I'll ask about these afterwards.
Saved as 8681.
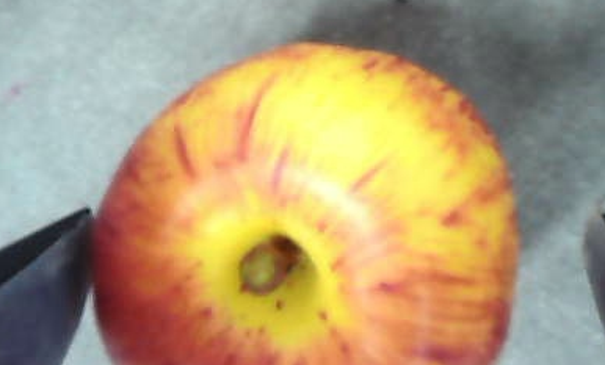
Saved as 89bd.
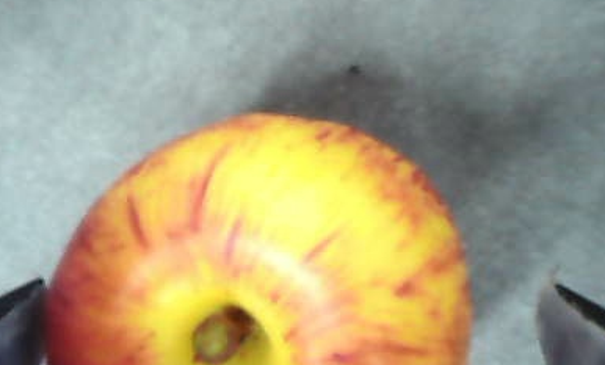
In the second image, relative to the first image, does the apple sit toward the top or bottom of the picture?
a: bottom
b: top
a: bottom

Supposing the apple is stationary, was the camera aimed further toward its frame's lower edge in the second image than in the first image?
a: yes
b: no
b: no

